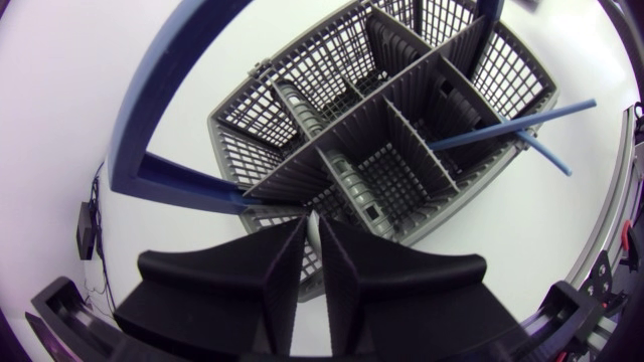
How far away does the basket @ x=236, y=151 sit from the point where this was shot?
About 17.6 cm.
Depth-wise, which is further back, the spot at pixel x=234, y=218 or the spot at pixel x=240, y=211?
The spot at pixel x=234, y=218.
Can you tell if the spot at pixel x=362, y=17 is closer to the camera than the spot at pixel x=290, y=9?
Yes.
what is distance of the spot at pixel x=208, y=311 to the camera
About 3.2 cm.
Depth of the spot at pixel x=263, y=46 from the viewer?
About 32.3 cm.
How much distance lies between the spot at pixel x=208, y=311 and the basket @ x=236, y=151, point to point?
About 15.5 cm.
